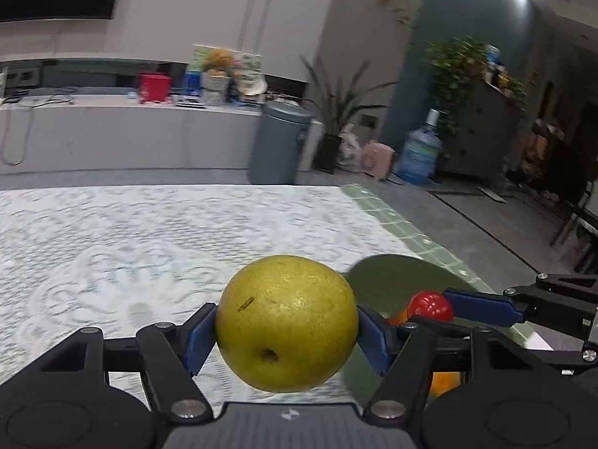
Question: For a two-finger grasp, how wide is the big yellow-green pear?
Answer: about 5.5 cm

Question: distance from camera to the red fruit?
Answer: about 18.3 cm

Question: Which is at a greater distance from the camera, the grey bin or the big yellow-green pear?
Answer: the grey bin

